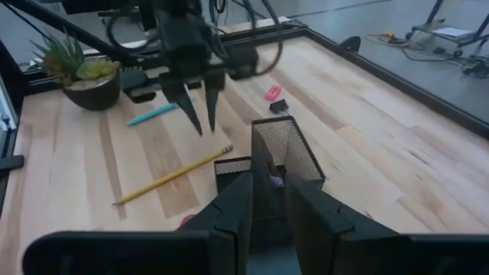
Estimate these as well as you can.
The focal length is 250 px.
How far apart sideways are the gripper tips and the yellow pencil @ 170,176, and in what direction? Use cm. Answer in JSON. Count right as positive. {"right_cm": -12.0}
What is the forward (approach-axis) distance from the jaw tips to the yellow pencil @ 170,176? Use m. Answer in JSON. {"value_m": 0.222}
